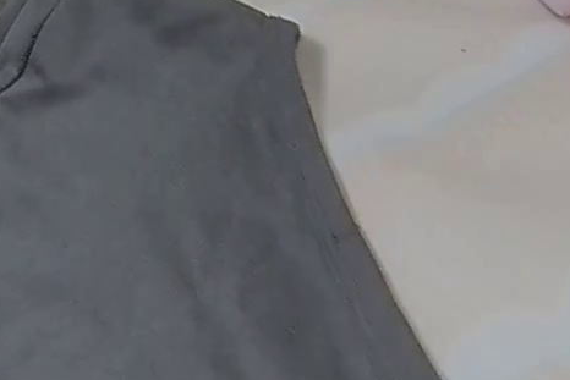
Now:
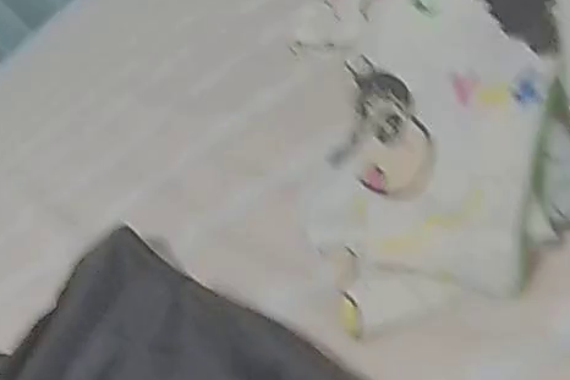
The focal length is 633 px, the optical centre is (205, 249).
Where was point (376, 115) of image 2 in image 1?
out of view
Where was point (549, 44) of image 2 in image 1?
out of view
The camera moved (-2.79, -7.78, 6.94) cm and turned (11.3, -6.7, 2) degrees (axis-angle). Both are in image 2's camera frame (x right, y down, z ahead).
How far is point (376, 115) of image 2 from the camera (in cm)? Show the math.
In image 1: out of view, so can't triangulate
Estimated depth ≈ 21.1 cm
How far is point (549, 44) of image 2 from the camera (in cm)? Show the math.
In image 1: out of view, so can't triangulate
Estimated depth ≈ 17.5 cm
